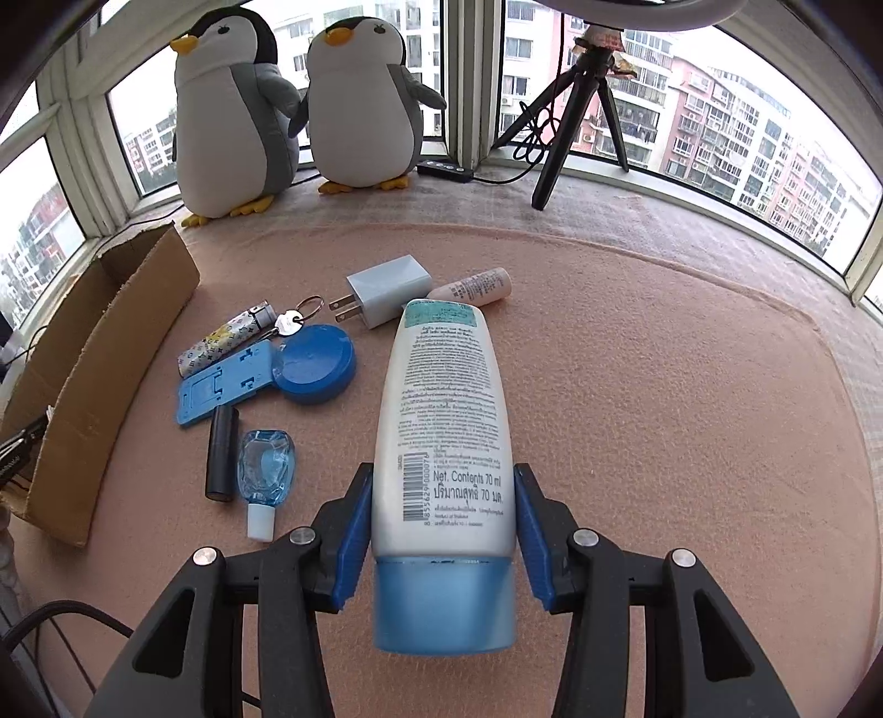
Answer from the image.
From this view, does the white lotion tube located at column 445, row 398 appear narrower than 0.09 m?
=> yep
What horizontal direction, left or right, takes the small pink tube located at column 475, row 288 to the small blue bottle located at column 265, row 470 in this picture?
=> left
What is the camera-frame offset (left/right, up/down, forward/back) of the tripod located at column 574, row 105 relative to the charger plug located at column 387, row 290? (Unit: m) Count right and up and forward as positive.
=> [+0.161, +0.215, +0.034]
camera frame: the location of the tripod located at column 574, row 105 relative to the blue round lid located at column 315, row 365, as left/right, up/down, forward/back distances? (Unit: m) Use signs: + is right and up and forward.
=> [+0.198, +0.260, +0.052]
